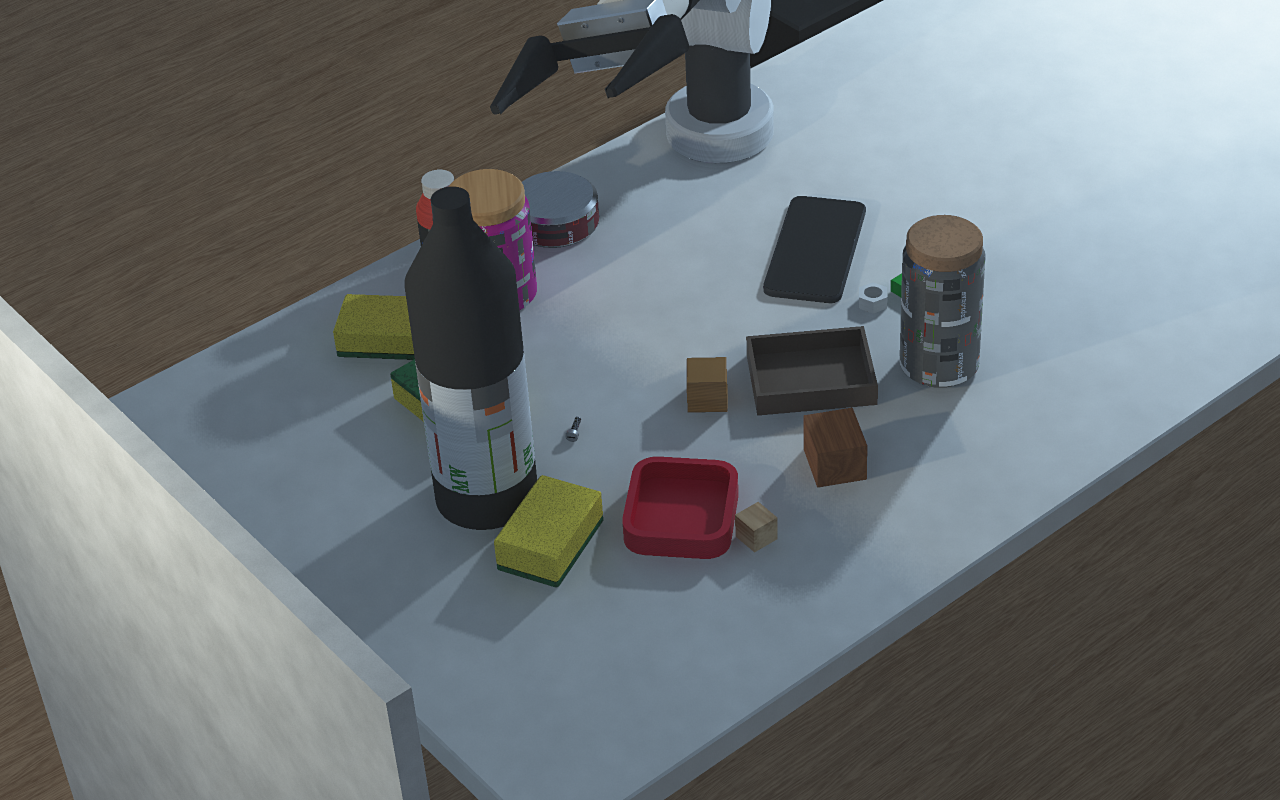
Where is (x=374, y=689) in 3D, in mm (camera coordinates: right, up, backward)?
(-169, -185, -1530)

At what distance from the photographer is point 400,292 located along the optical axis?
2.256m

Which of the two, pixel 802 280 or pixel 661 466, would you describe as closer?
pixel 661 466

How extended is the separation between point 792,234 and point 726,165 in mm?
142

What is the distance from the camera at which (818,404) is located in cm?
209.6

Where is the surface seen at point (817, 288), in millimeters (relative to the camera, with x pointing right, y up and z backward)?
(164, 103, -2217)

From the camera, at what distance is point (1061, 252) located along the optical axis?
2.253 meters

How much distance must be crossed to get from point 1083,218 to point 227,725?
966mm

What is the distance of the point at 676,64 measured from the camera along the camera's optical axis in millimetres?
3992

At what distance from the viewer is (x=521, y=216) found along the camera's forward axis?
2164 mm

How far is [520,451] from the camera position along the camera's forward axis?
197.3cm

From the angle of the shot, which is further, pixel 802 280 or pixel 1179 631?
pixel 1179 631

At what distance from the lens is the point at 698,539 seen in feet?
6.415

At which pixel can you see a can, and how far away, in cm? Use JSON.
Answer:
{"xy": [561, 208], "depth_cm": 228.5}

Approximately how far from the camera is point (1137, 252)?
224.7cm

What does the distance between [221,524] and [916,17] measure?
47.20 inches

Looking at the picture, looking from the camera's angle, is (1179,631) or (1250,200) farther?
(1179,631)

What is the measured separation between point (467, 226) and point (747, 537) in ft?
1.162
